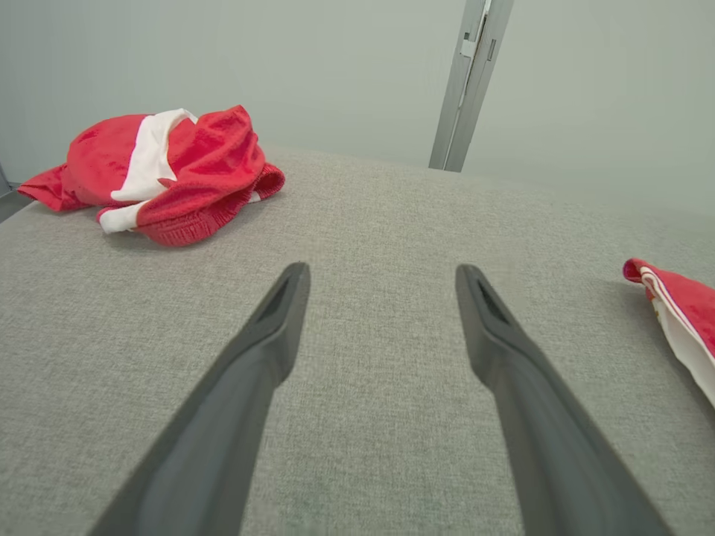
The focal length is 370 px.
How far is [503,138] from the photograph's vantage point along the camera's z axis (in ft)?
2.338

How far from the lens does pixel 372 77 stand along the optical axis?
667mm

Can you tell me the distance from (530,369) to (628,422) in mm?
186

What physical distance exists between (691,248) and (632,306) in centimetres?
17.0

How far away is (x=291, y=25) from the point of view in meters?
0.629

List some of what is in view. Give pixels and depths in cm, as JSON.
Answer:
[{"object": "post", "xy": [465, 83], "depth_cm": 65.7}, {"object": "crumpled garment", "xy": [193, 164], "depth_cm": 27.0}, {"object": "grey table", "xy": [379, 217], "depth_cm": 32.7}]

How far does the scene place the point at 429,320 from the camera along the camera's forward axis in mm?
235

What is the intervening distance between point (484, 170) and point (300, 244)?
1.969 ft

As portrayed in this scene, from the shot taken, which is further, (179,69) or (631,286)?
(179,69)

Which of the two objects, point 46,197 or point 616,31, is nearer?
point 46,197

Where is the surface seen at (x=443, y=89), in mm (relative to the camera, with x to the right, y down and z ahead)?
(165, -342, 670)

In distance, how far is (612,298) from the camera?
27.0 cm

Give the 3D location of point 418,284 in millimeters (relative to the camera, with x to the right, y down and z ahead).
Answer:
(45, 11, 261)

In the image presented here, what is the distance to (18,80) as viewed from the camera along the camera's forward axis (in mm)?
728

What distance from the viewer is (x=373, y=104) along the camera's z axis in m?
0.697

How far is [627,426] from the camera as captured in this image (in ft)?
0.636

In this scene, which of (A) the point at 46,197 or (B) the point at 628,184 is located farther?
(B) the point at 628,184

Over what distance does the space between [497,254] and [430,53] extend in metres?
0.506
